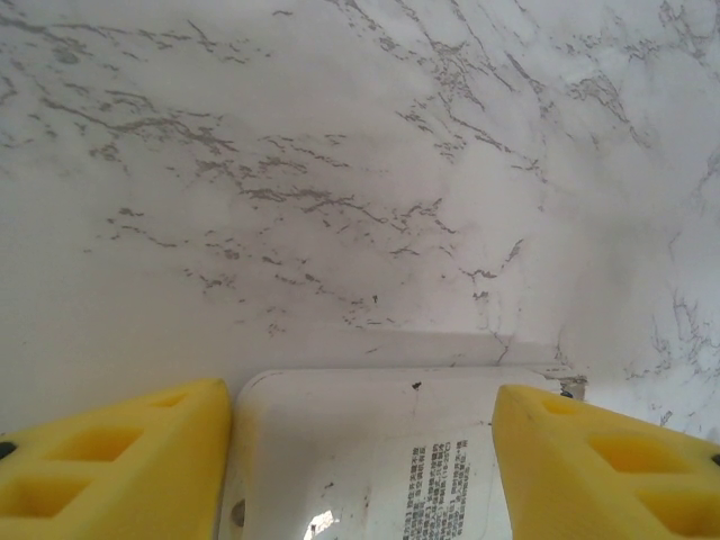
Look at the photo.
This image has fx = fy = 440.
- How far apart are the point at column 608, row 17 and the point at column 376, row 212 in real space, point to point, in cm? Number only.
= 14.0
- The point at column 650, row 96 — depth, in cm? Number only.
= 19.6
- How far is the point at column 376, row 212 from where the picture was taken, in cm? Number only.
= 11.5
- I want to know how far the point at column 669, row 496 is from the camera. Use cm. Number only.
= 5.7
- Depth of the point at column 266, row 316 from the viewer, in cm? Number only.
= 9.9
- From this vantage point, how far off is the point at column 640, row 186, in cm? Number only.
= 19.4
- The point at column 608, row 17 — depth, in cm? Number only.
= 17.3
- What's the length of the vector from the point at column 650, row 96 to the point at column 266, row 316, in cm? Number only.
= 20.0
